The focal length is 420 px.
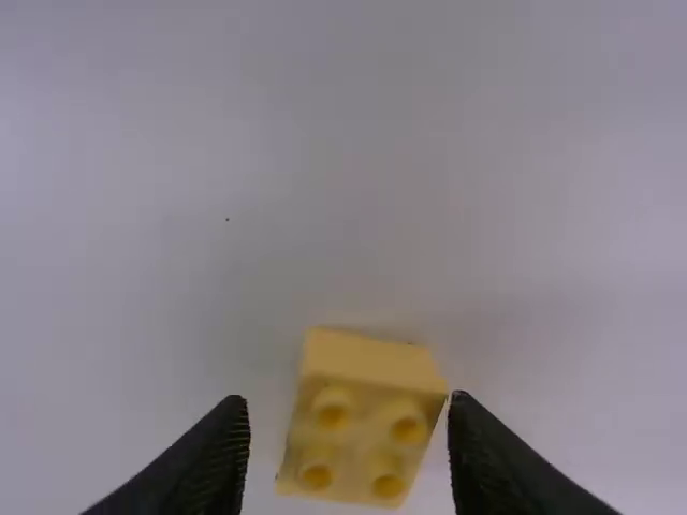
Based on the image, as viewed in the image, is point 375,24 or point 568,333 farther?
point 568,333

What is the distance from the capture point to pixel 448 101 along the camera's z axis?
86mm

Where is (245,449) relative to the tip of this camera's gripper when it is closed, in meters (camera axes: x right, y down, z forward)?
(-0.024, 0.008, 0.001)

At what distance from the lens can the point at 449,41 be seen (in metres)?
0.082

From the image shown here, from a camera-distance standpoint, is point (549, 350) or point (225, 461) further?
point (549, 350)

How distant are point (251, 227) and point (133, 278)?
31mm

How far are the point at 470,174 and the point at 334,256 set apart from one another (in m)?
0.035

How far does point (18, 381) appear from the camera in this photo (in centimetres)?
10.7

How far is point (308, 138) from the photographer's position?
0.287 feet

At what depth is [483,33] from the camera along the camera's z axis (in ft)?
0.267

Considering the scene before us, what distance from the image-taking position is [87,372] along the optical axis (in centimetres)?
10.7

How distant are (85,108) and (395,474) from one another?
3.91 inches

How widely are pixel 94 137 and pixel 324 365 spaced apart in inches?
2.62

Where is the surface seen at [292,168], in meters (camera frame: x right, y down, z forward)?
(-0.011, -0.020, 0.090)

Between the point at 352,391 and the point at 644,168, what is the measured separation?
8.0cm

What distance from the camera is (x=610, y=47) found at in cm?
8.3

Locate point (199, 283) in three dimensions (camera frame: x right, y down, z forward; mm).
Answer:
(-34, 5, 99)

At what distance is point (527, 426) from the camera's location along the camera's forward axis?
0.117 metres

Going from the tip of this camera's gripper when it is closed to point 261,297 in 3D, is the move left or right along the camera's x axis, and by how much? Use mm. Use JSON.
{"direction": "left", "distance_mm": 21}

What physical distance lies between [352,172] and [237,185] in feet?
0.081

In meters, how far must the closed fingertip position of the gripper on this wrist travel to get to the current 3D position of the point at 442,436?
0.037

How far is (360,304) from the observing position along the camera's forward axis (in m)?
0.102

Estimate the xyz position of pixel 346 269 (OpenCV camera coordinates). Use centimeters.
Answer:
(0.0, 0.2, 9.8)

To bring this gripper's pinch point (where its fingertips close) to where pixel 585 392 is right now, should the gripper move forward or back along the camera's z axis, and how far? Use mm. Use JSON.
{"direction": "forward", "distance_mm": 18}
